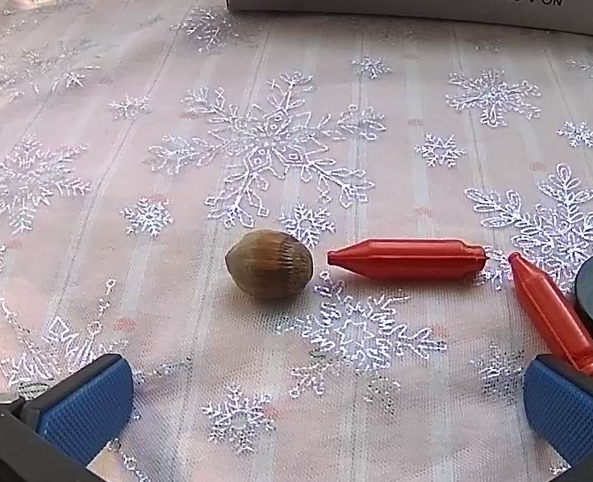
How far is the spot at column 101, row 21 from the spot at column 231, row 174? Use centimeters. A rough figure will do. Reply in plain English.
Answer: roughly 15 cm
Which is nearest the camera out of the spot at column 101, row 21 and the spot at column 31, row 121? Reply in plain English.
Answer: The spot at column 31, row 121.
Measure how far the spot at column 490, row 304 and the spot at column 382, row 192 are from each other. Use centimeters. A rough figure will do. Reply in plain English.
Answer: Around 6 cm.
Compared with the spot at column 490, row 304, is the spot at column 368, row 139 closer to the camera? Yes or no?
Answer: No.
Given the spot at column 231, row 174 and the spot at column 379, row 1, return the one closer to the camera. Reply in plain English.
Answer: Pretty sure it's the spot at column 231, row 174.
